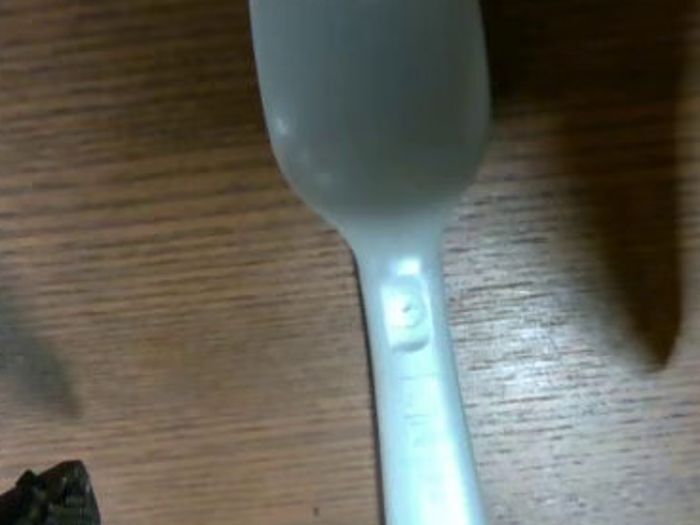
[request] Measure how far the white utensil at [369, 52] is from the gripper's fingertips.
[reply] 6.5 cm.
